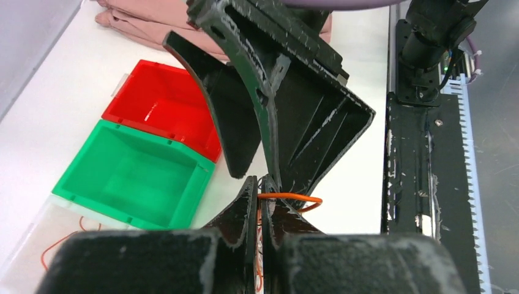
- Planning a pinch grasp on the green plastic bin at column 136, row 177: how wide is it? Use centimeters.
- ~11.9 centimeters
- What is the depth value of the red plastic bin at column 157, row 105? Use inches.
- ~19.2 inches
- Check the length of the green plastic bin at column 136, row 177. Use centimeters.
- ~18.2 centimeters
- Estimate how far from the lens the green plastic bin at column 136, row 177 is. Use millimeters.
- ~431 millimeters
